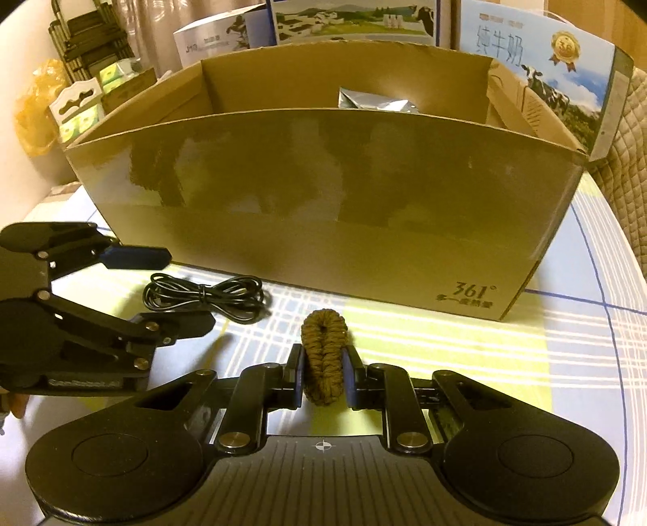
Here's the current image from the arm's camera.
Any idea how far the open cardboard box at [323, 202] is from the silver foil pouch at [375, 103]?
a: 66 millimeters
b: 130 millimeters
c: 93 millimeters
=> b
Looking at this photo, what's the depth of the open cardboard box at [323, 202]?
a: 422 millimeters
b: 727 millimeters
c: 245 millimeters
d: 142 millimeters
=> d
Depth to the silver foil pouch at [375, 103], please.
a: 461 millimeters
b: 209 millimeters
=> b
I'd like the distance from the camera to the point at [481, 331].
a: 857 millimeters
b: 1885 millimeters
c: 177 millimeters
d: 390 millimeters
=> c
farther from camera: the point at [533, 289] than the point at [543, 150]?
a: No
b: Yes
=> b
